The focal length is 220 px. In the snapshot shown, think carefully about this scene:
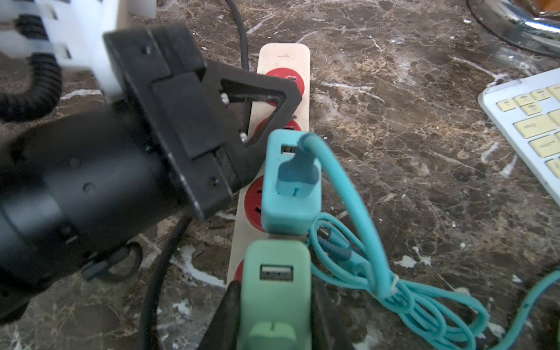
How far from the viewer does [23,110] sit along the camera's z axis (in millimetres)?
80

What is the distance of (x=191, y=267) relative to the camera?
0.523 ft

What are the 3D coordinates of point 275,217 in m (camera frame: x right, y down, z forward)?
(-0.002, 0.016, 0.090)

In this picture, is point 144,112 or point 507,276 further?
point 507,276

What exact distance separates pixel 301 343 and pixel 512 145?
224 millimetres

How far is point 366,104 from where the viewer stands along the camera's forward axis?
20.4cm

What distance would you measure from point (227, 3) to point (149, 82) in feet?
0.856

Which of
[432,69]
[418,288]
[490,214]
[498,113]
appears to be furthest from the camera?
[432,69]

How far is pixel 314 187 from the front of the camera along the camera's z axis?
91mm

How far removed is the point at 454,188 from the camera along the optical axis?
173 millimetres

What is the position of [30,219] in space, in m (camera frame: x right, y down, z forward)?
(-0.080, 0.013, 0.069)

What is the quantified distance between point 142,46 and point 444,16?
0.311m

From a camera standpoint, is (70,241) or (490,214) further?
(490,214)

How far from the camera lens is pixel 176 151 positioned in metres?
0.071

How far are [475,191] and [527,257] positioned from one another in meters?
0.047

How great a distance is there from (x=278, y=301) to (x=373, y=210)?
117 millimetres

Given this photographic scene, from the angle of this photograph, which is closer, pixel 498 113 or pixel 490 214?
pixel 490 214

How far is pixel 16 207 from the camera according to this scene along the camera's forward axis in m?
0.068

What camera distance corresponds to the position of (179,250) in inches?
6.45

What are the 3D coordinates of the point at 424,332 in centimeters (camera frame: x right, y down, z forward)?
(8.5, 8.6, 13.6)

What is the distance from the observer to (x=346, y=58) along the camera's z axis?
0.225 meters

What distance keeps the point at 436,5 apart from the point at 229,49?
240 millimetres

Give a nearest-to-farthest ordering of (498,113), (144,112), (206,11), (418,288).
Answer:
(144,112), (418,288), (498,113), (206,11)
